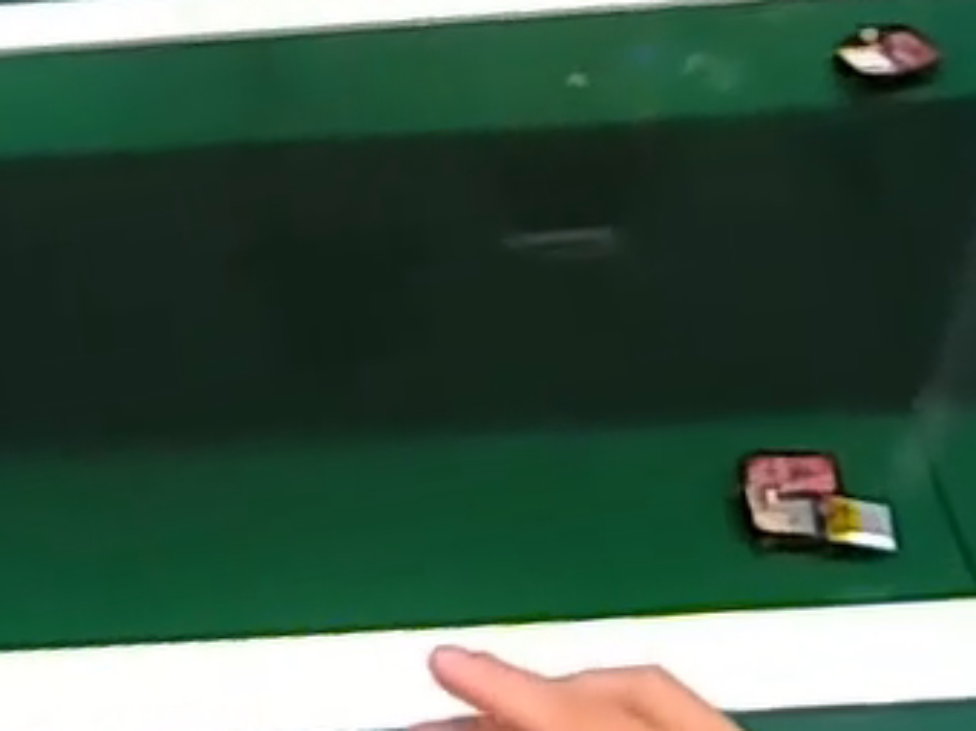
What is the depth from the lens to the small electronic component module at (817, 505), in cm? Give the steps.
Opposite edges: (736, 498), (890, 507)
Physical span across the line of sight ≈ 5.7 cm
Span in the image = √((890 − 736)² + (507 − 498)²) = 154 px
Focal length ≈ 1690 px
Depth = focal length × physical span / span in the image = 1690 × 5.7 / 154 = 62.6 cm
